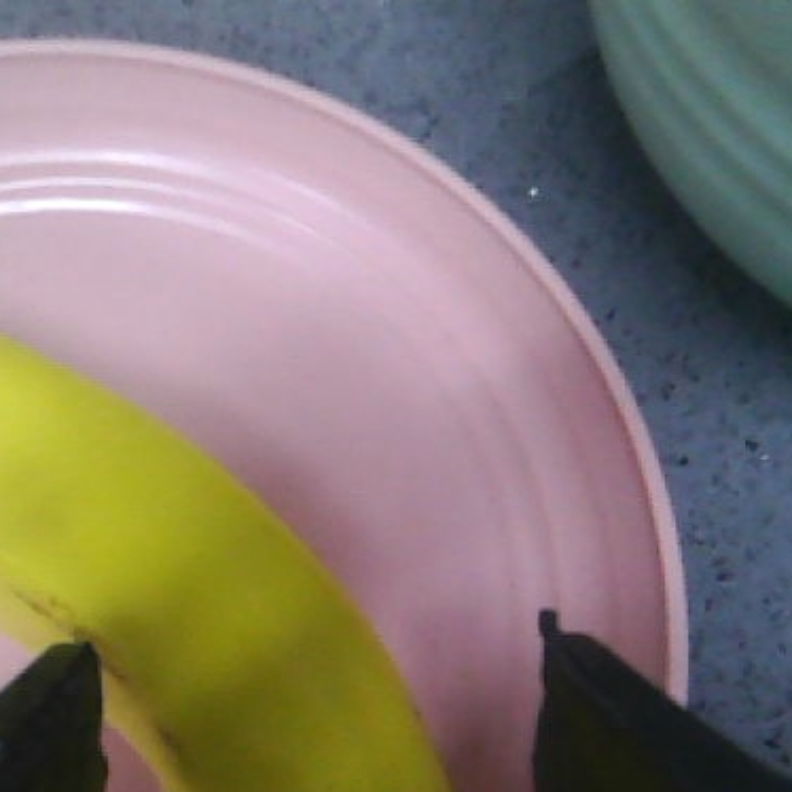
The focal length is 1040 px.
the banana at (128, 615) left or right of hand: left
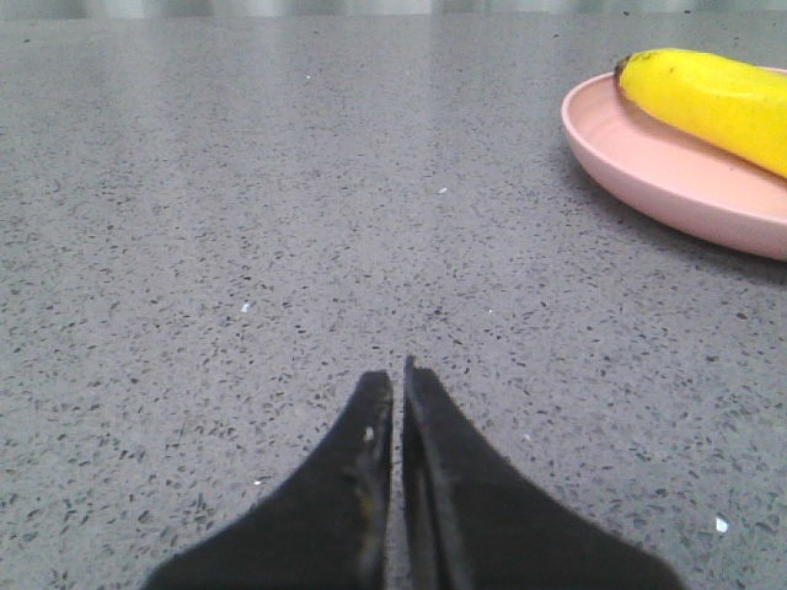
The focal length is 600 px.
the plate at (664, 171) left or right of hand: right
